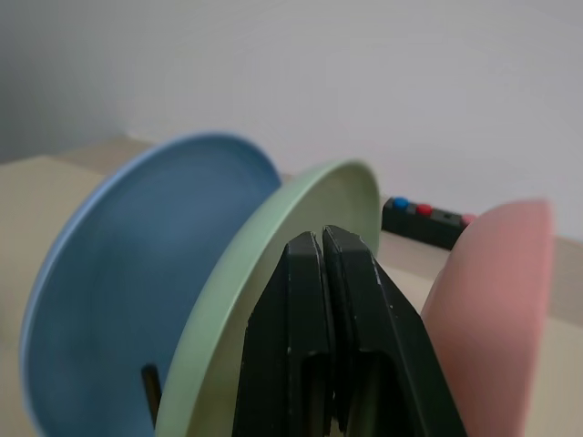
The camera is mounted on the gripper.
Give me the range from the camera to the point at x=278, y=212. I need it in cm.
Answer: It's about 11 centimetres away.
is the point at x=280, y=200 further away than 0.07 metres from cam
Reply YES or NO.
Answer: YES
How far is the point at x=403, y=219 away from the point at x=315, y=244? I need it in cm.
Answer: roughly 43 centimetres
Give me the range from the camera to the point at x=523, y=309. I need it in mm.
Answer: I'd say 92 millimetres.
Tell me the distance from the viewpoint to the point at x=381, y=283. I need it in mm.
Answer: Its depth is about 69 millimetres.
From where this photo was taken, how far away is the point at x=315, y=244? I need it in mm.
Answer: 83 millimetres, roughly.
